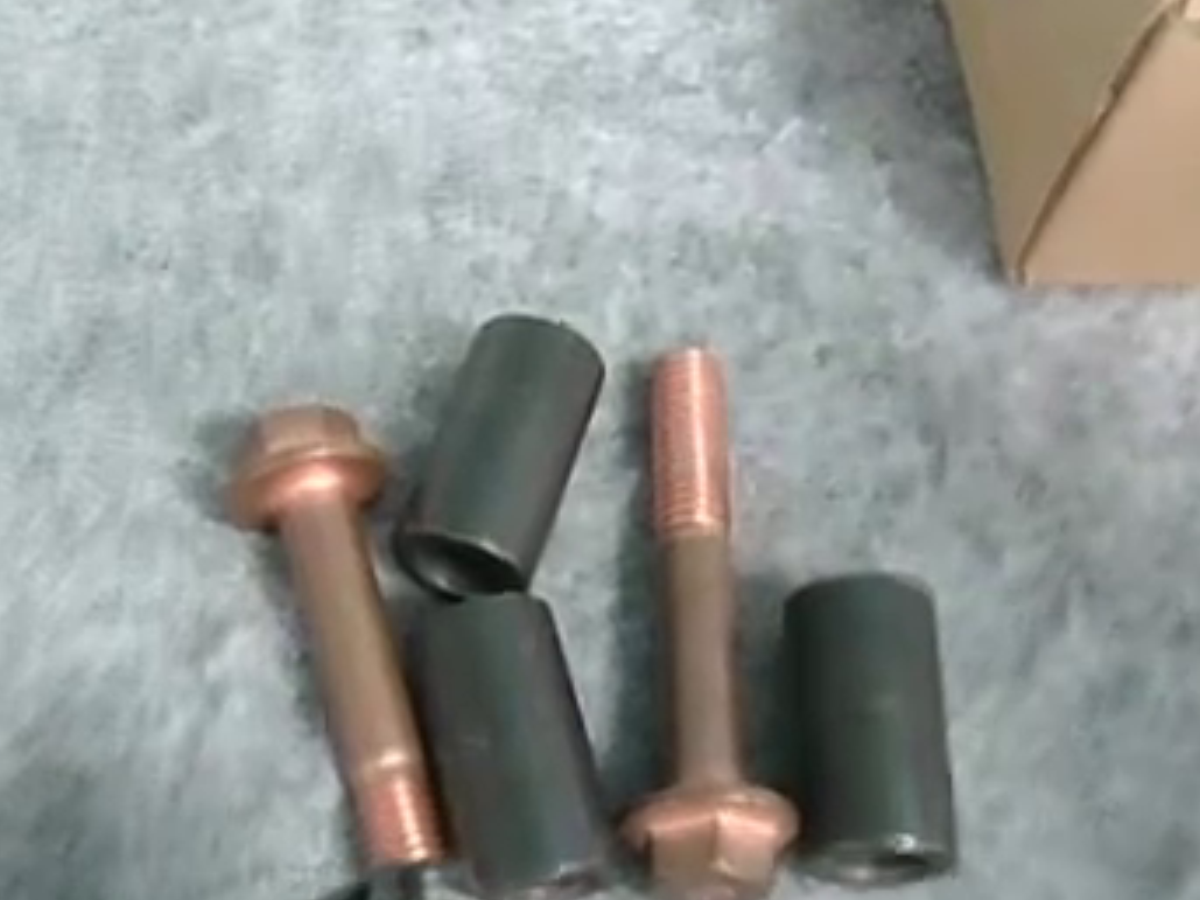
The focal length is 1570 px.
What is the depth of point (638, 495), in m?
0.204
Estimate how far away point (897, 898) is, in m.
0.183
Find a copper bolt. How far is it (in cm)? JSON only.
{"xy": [313, 471], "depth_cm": 18.9}
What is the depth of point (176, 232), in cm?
21.7
